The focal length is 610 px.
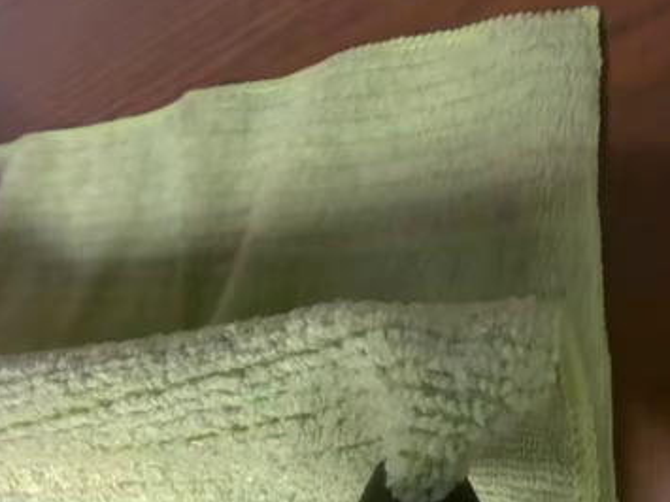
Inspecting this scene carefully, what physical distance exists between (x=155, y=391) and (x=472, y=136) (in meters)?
0.11

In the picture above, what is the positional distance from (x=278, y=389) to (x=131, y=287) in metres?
0.13

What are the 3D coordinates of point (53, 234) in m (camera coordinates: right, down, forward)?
(-0.123, -0.007, 0.288)

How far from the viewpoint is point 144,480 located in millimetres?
165

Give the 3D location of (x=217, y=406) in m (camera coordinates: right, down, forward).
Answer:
(-0.027, 0.037, 0.147)

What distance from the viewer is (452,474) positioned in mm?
82

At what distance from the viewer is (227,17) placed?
24.9 centimetres

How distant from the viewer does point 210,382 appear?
14.6 cm

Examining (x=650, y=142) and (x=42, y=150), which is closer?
(x=650, y=142)

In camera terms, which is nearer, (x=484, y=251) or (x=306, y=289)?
(x=484, y=251)

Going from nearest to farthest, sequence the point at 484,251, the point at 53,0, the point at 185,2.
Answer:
the point at 484,251 → the point at 185,2 → the point at 53,0

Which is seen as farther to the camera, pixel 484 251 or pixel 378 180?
pixel 378 180

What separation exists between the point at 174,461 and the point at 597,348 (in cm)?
10.9

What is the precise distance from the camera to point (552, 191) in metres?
0.16

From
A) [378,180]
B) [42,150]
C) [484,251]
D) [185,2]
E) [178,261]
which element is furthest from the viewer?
[42,150]

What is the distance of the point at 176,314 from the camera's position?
23.2 centimetres

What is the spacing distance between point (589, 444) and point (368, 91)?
124mm

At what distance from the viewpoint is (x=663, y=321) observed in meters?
0.14

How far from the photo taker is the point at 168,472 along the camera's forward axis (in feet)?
0.53

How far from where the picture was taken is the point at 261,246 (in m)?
0.21

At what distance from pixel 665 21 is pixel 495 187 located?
0.196ft

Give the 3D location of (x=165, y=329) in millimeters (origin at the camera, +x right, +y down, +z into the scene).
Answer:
(-61, 29, 231)
